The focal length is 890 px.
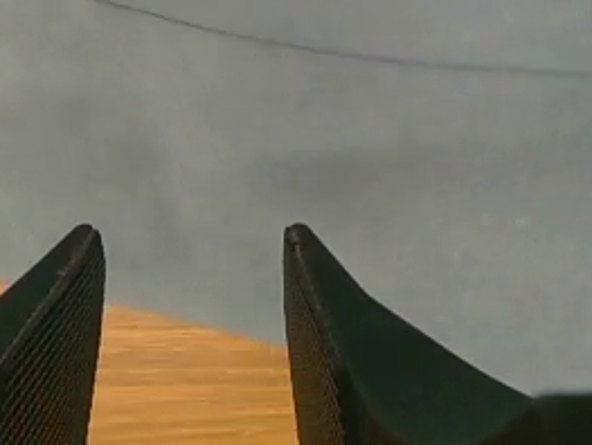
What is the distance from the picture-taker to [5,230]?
0.717ft

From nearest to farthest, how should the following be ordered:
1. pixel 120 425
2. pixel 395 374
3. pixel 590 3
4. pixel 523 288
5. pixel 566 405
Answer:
pixel 566 405 < pixel 395 374 < pixel 590 3 < pixel 523 288 < pixel 120 425

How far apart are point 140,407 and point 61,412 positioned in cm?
12.1

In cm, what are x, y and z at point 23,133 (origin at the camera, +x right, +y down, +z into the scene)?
(-6.6, -2.2, 21.0)

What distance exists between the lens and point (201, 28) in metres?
0.197

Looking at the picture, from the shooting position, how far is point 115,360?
22.6cm

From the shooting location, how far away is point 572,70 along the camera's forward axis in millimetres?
190

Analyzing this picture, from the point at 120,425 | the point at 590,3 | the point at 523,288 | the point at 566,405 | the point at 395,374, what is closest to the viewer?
the point at 566,405

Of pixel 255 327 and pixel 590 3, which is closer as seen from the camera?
pixel 590 3

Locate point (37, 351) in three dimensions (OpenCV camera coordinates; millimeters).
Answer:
(-29, 14, 98)

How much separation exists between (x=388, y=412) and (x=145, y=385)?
0.160m

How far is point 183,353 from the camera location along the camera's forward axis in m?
0.223

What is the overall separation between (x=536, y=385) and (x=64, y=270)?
5.11 inches

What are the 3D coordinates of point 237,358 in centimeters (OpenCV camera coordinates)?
(-1.5, 3.3, 22.2)

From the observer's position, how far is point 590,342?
0.686 ft

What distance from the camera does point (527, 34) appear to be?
189 millimetres

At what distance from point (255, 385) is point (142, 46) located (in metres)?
0.088

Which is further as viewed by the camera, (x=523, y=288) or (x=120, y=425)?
(x=120, y=425)

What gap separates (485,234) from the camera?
0.669ft

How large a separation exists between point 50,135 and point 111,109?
0.68 inches

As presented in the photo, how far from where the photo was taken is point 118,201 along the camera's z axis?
0.697 feet

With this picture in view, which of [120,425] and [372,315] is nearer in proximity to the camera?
[372,315]

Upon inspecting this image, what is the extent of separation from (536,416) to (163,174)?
0.174m
